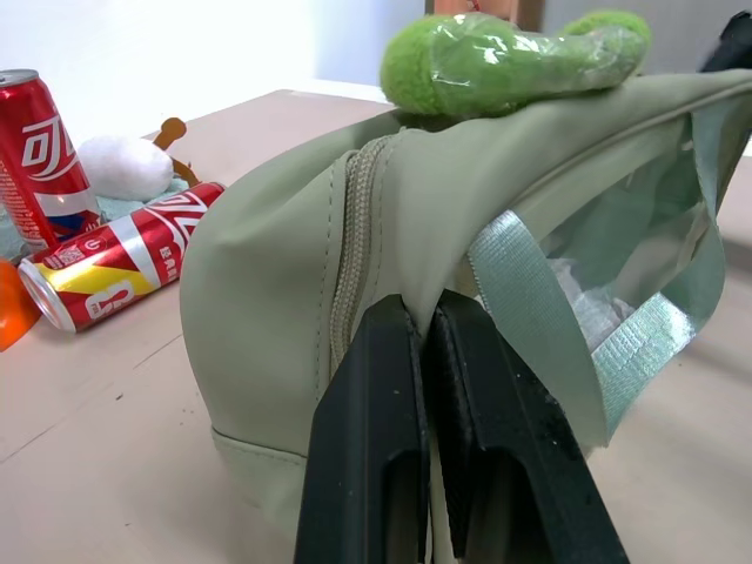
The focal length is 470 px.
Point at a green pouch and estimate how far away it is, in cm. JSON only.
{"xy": [562, 210], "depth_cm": 13.0}
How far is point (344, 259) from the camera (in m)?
0.112
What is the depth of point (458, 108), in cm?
12.3
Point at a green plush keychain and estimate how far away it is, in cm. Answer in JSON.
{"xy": [465, 65], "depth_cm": 11.7}
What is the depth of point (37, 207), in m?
0.313
